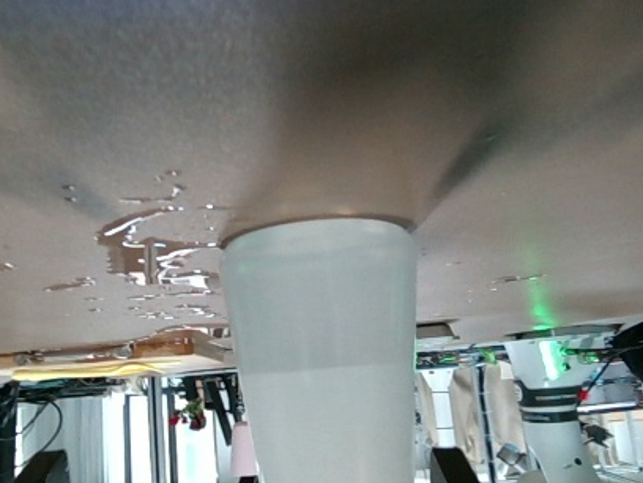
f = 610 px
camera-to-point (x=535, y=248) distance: 11.4in
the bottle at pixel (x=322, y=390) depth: 7.3in
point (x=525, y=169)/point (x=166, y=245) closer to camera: Point (x=525, y=169)
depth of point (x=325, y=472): 7.2in
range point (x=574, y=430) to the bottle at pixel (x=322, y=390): 49.4in
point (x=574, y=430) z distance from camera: 50.3in
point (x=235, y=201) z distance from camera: 6.5in
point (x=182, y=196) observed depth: 6.2in
